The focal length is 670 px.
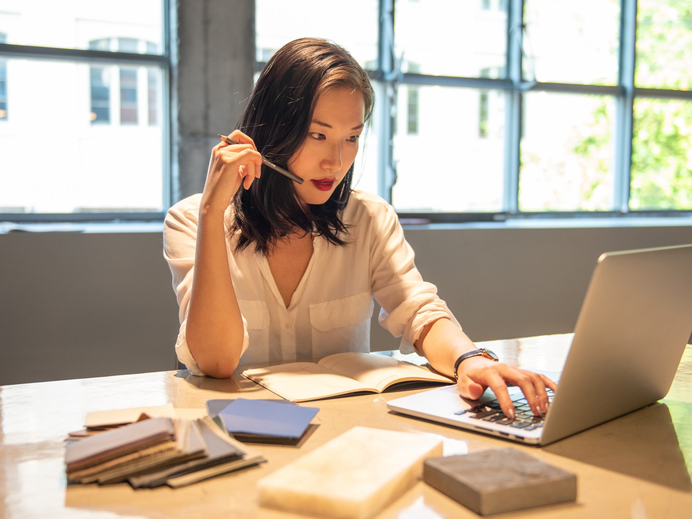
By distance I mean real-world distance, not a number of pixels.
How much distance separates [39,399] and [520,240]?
106 inches

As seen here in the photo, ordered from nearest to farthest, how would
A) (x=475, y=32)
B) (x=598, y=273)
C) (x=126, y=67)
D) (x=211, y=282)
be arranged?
(x=598, y=273), (x=211, y=282), (x=126, y=67), (x=475, y=32)

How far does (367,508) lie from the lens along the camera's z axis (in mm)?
701

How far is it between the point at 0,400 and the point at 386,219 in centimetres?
102

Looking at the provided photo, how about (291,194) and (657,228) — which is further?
(657,228)

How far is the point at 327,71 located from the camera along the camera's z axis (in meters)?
1.52

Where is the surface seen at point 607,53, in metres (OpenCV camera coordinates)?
(1.55, -1.23, 4.03)

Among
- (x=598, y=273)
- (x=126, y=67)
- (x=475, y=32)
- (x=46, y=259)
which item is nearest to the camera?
(x=598, y=273)

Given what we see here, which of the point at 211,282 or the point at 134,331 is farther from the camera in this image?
the point at 134,331

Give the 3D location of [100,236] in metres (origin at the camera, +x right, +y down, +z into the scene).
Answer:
(-0.96, -0.09, 2.58)

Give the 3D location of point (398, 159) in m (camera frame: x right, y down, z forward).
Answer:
(0.27, -0.53, 3.51)

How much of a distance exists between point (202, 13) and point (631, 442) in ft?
8.30

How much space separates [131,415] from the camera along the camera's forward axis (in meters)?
0.94

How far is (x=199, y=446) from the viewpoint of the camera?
2.71 feet

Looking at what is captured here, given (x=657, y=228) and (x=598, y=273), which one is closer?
(x=598, y=273)

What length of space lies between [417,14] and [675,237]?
188cm

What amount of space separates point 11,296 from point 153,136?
39.0 inches

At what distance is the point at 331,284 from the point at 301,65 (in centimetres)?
54

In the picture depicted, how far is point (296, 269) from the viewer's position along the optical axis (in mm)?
1682

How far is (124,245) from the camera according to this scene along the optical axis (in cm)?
263

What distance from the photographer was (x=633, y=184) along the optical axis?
4211mm

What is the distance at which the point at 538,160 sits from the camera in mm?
3871

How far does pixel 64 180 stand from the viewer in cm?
292
